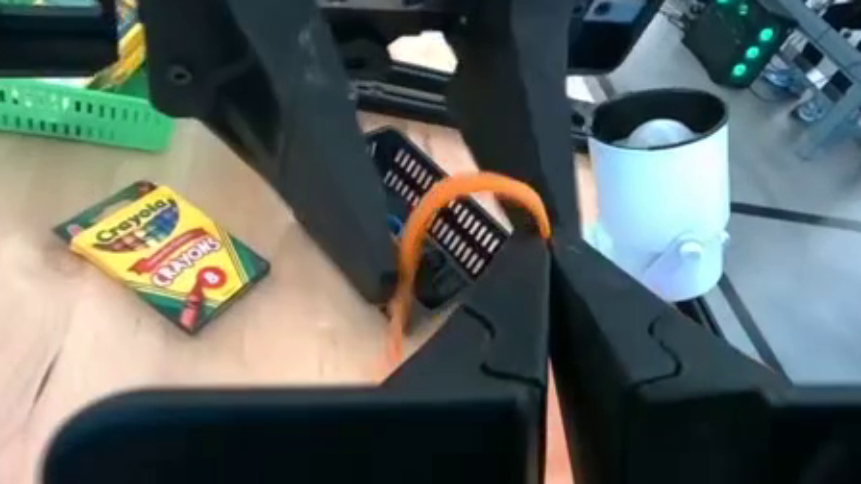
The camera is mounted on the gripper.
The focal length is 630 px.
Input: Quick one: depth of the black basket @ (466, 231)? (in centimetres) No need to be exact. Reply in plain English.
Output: 50 cm or so.
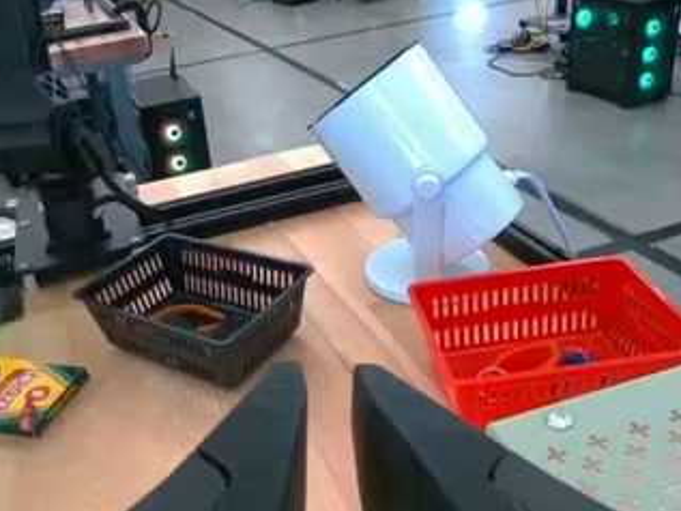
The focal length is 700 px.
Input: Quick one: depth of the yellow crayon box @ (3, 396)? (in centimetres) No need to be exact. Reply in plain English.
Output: 51 cm or so.
